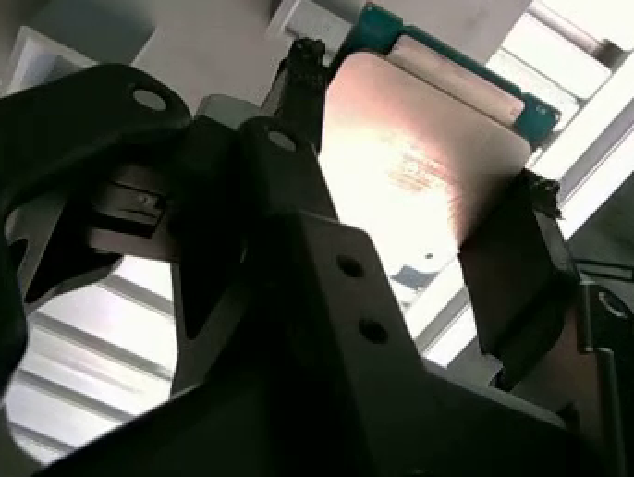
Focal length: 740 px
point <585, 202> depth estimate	298 millimeters
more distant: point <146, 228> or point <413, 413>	point <146, 228>
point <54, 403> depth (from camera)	385 millimeters
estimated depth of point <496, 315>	136 millimeters
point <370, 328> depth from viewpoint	81 millimeters
